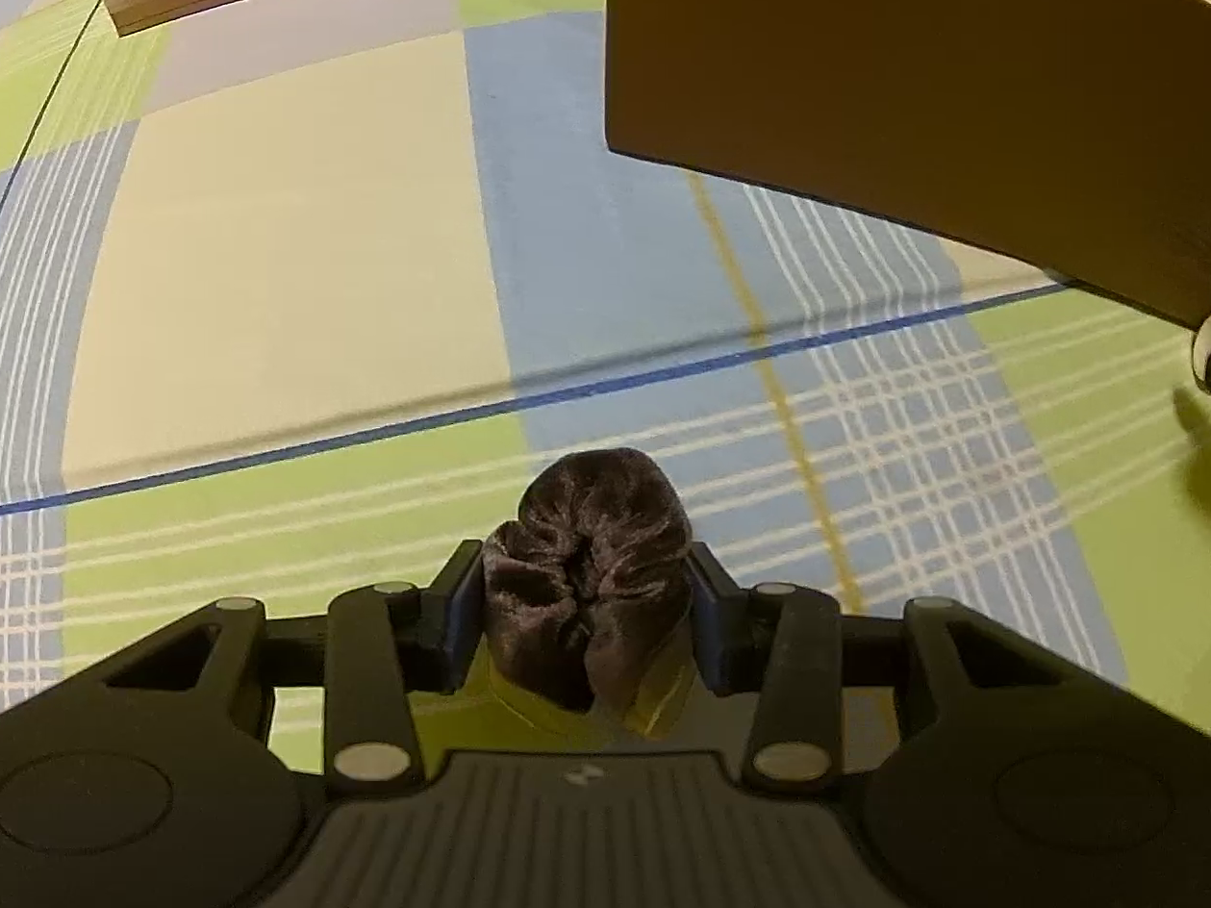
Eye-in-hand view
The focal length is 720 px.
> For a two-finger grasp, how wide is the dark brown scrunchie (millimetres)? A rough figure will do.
38 mm
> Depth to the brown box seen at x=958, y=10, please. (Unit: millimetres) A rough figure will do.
146 mm
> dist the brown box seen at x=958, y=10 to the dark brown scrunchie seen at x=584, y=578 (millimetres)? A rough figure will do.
163 mm
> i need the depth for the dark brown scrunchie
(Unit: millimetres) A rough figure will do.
133 mm
